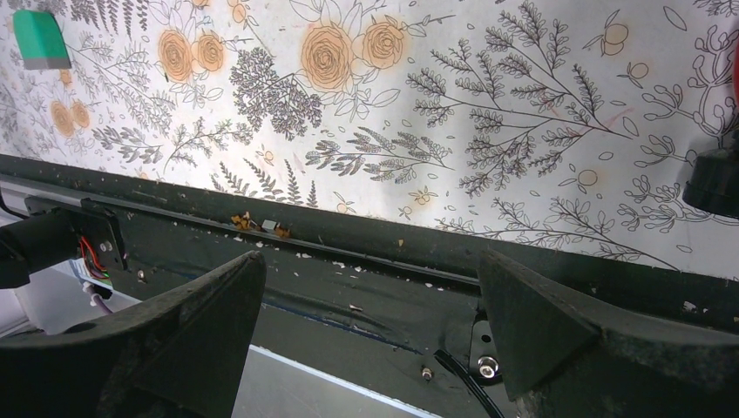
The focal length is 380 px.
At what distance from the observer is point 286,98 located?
27.0 cm

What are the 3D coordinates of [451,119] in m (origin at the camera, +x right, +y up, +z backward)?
(0.046, 0.055, -0.222)

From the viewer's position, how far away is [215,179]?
0.333 m

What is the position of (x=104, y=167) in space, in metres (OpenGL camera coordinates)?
(-0.296, 0.050, -0.410)

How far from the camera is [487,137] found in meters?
0.216

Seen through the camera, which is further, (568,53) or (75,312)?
(75,312)

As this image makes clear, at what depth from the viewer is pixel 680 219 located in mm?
187

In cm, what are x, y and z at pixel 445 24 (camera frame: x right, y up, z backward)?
(4.0, 10.4, -20.6)

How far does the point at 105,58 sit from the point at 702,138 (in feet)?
1.481

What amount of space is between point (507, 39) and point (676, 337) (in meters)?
0.175

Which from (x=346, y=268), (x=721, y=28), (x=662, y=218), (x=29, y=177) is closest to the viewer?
(x=721, y=28)

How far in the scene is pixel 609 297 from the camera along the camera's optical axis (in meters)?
0.230

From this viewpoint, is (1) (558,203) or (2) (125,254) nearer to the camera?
(1) (558,203)

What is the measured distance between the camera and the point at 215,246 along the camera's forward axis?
36.5 cm

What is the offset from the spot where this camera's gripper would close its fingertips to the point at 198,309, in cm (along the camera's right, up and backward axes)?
(-4.3, -0.6, 5.5)

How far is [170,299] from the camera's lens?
0.095 metres

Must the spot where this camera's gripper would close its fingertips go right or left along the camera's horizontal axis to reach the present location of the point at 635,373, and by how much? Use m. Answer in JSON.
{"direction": "right", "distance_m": 0.044}

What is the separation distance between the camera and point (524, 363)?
0.347 ft

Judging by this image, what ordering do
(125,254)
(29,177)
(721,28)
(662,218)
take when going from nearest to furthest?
1. (721,28)
2. (662,218)
3. (125,254)
4. (29,177)

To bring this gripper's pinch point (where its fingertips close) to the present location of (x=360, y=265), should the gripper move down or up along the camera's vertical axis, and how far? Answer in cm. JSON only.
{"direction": "down", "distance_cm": 2.2}

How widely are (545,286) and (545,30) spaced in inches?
5.71

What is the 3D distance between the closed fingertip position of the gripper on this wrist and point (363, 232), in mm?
149

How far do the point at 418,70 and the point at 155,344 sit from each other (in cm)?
19.6

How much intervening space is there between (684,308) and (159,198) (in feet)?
1.494

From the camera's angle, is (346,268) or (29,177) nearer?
(346,268)

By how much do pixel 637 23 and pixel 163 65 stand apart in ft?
1.096

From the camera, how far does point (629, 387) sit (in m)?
0.062
